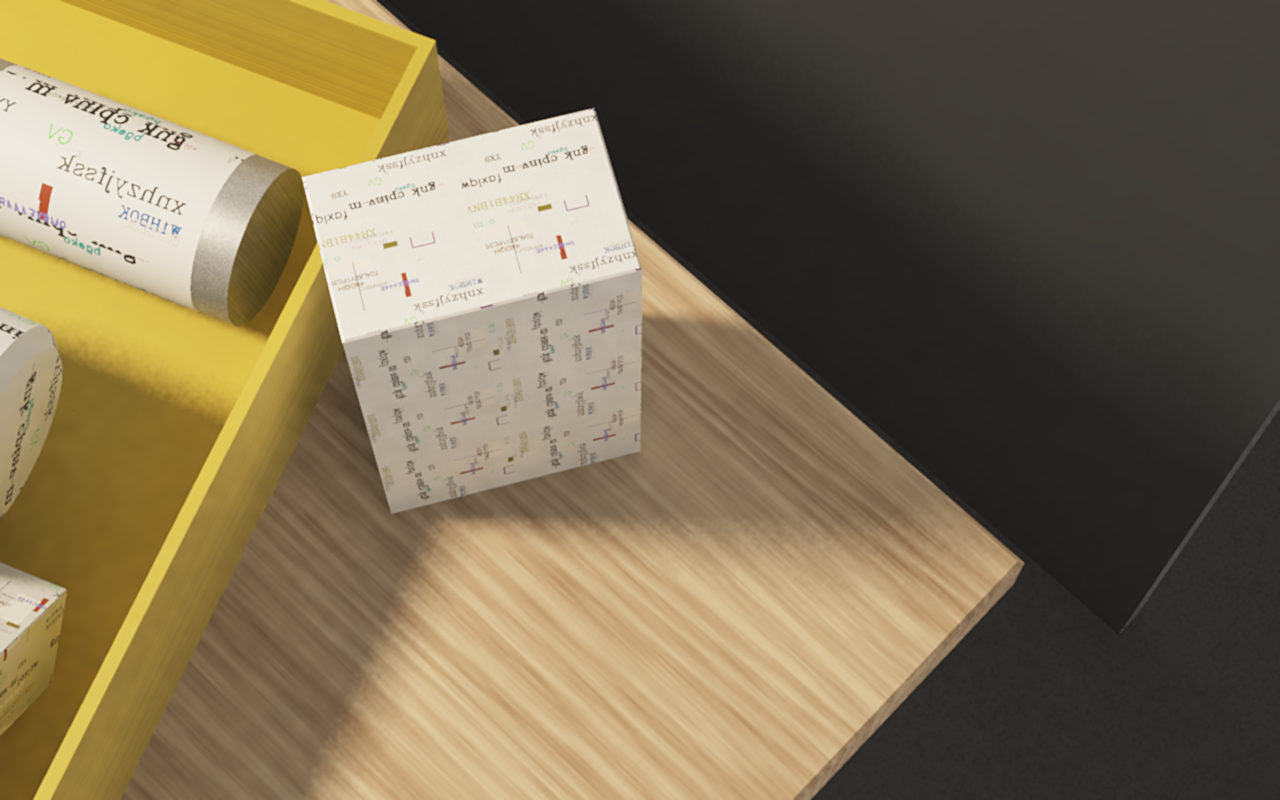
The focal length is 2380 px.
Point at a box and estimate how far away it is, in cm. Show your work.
Position in the image: (486, 307)
Endpoints: (344, 346), (641, 271)
Span in pixels = √((641 - 344)² + (346 - 271)²) = 306 px
Real span ≈ 9.6 cm
Depth = focal length × real span / span in pixels = 2380 × 9.6 / 306 = 74.7 cm
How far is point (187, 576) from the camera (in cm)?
83.1
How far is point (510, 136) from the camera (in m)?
0.767
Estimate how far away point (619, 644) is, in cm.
87.4
